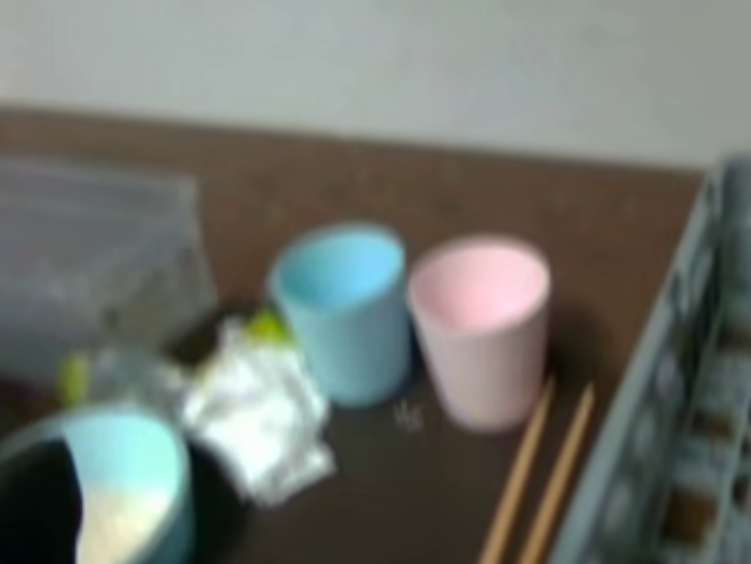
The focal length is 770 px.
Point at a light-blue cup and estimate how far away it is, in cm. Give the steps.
Pixel: (336, 274)
Edges: (334, 227), (346, 404)
Size in the image = √((346 - 334)² + (404 - 227)²) = 177 px
Real size ≈ 10.5 cm
Distance from the camera = focal length × real size / size in the image = 770 × 10.5 / 177 = 45.7 cm
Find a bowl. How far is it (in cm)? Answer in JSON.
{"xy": [128, 447], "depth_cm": 40.2}
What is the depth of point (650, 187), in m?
0.636
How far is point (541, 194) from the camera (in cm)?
64.7
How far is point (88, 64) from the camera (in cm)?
91.2
